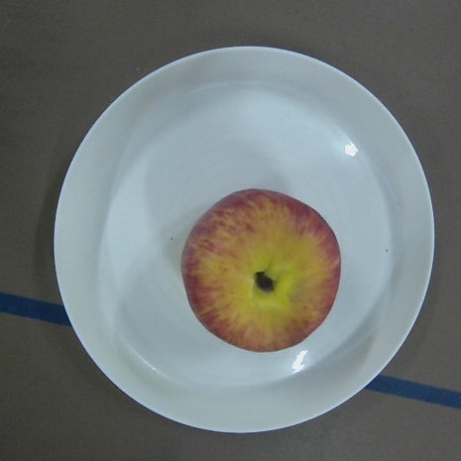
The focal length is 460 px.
[request] In this picture, how far from the camera is the white plate at (162, 149)? Report lengths in cm.
[reply] I'd estimate 22.4 centimetres.
[request] Determine whether the white plate at (162, 149) is narrower than 9.8 centimetres.
[reply] No
[request] Give the depth of the apple at (262, 271) relative to the camera. Report lengths in cm.
[reply] The camera is 17.9 centimetres from the apple at (262, 271).
